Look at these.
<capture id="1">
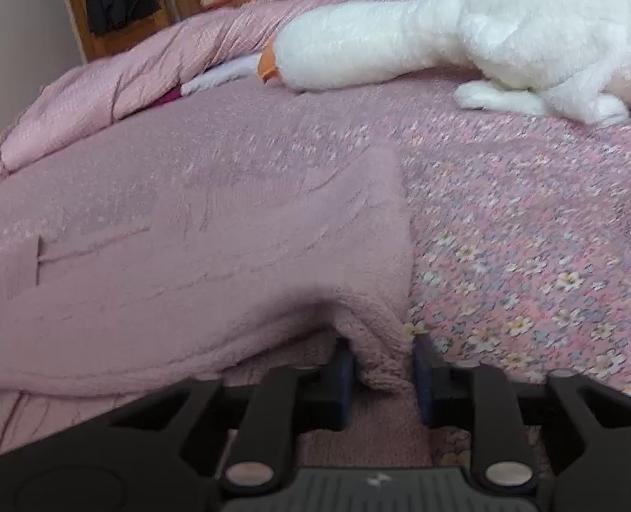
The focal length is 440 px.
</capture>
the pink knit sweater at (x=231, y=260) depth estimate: 0.249 m
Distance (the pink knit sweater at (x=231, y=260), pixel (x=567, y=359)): 0.181 m
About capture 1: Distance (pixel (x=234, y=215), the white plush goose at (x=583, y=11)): 0.301 m
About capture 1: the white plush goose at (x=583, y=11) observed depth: 0.250 m
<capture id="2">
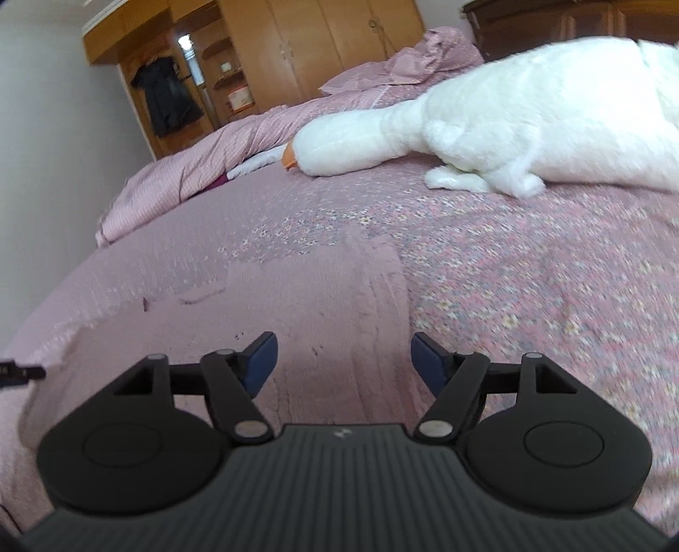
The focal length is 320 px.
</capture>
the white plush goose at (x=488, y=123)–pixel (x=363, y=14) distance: 2.669 m
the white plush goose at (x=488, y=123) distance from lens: 0.306 m
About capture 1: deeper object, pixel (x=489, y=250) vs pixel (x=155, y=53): pixel (x=155, y=53)
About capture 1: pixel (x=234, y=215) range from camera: 0.303 m
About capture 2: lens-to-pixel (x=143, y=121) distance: 2.895 m
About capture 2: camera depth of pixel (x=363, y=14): 2.090 m
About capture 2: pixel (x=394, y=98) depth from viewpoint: 1.019 m
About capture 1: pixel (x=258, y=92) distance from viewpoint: 0.715 m
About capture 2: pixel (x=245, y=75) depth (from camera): 2.323 m
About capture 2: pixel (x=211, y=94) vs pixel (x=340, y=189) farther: pixel (x=211, y=94)
